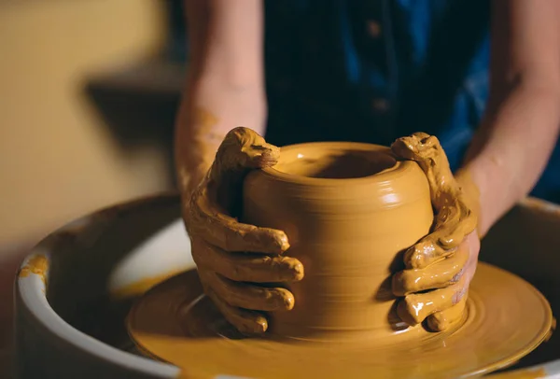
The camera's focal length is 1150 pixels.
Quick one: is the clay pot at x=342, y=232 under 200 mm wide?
Yes.
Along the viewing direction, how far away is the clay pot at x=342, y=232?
About 939 mm.
